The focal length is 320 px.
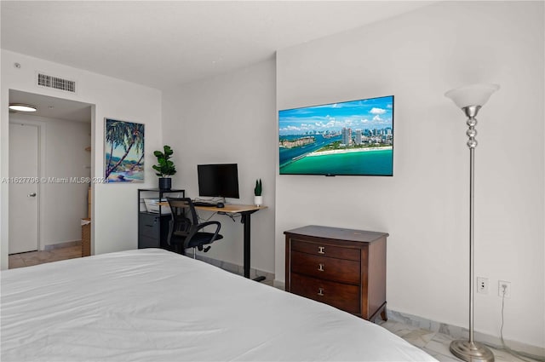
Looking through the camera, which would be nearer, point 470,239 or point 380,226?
point 470,239

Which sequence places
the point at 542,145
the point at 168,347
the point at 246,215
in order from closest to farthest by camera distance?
the point at 168,347 → the point at 542,145 → the point at 246,215

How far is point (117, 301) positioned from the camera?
135 centimetres

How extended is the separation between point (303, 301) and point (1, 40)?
398 centimetres

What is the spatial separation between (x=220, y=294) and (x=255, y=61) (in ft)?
10.1

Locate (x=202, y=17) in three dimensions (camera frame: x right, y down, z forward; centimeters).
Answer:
(-60, -140, 278)

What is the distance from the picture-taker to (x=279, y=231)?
349 centimetres

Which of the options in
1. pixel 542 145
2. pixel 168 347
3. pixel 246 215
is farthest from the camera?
pixel 246 215

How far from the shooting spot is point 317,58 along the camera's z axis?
10.5 feet

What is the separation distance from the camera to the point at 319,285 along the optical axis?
2615mm

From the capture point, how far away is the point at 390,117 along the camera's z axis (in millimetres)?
2629

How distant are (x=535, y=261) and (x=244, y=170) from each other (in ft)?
9.46

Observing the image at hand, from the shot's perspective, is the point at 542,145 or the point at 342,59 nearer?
the point at 542,145

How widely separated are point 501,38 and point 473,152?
2.78 feet

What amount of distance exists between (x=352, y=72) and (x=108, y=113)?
3.35 metres

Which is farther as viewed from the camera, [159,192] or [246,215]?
[159,192]

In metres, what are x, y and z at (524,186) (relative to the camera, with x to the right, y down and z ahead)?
(1.74, 0.04, 2.23)

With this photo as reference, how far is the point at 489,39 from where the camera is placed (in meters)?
2.35

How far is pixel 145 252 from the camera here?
2.23 meters

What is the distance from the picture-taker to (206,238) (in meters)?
3.62

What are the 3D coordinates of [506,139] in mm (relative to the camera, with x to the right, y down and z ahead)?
(1657, -296, 2295)

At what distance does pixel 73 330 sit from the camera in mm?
1097

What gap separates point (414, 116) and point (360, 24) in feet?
3.21
